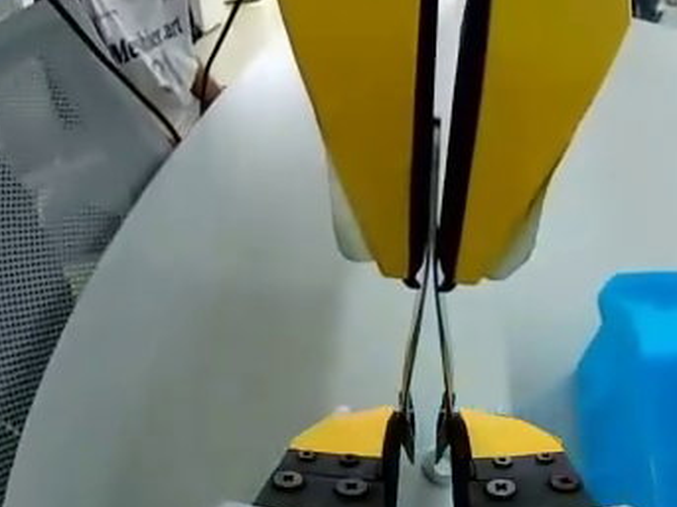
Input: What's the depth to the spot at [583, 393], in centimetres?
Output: 13.3 centimetres
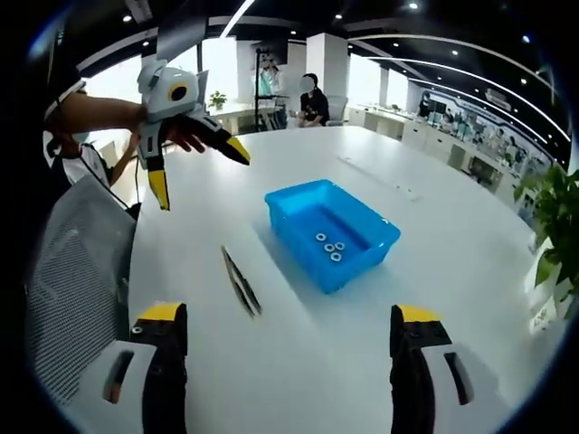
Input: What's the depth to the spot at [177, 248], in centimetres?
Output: 26.3 centimetres
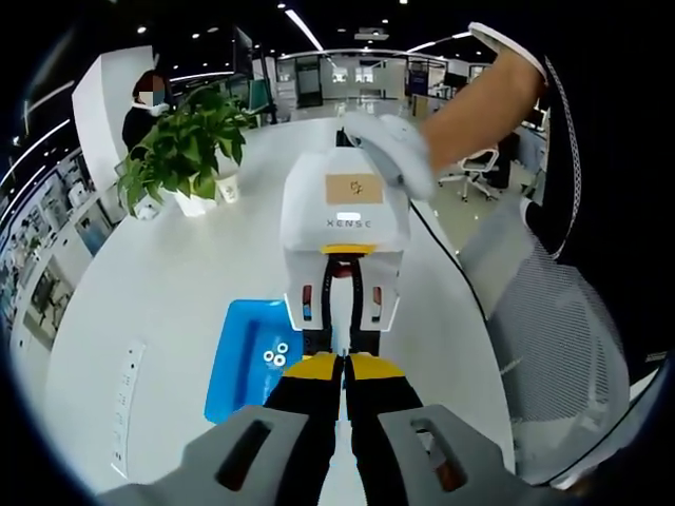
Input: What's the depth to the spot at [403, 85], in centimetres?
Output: 406.6 centimetres
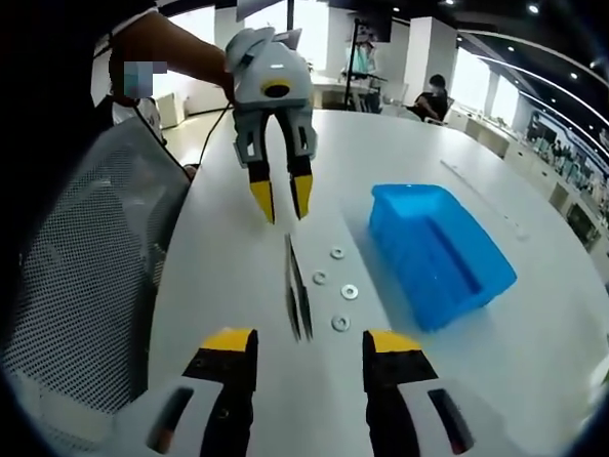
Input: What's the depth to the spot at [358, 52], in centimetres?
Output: 146.2 centimetres
